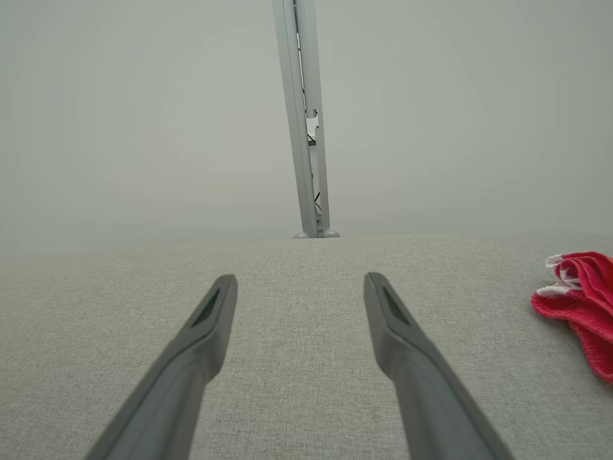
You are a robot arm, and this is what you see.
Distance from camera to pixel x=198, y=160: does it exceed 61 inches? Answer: No.
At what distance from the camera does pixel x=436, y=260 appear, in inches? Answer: 14 inches.
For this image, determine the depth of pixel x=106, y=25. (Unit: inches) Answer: 24 inches.
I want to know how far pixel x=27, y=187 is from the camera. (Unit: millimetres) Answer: 756 millimetres.
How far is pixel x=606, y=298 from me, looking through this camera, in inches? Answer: 8 inches.
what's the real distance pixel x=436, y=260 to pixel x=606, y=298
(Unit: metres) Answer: 0.16 metres.
